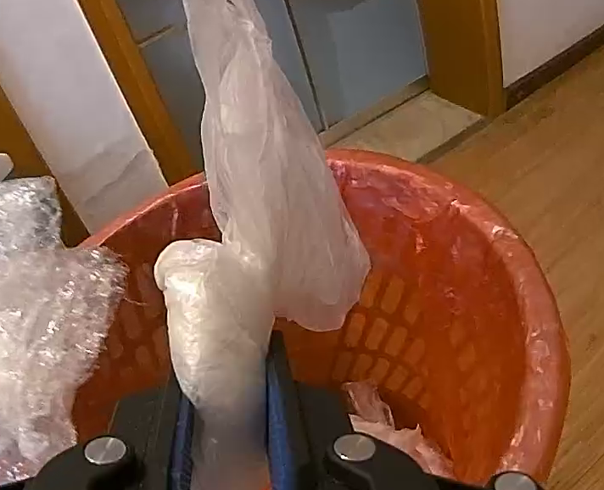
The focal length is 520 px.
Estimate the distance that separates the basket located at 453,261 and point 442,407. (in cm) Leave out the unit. 13.6
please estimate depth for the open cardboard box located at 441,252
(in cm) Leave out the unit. not in this picture
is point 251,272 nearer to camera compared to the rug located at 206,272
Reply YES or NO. rug not found
